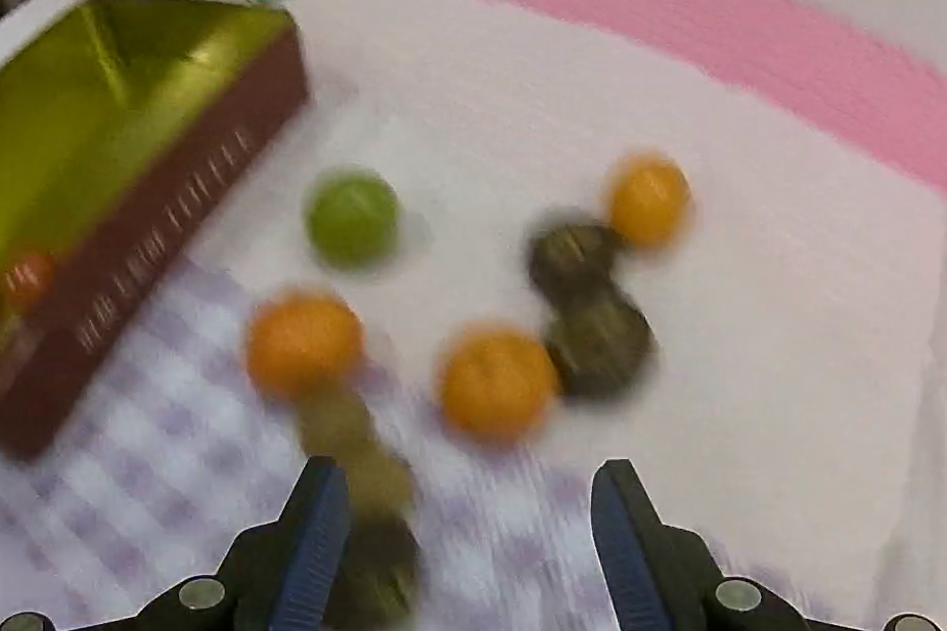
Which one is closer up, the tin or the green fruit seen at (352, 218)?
The green fruit
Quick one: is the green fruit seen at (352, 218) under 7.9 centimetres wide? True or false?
True
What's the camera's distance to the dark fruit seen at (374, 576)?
15.9 centimetres
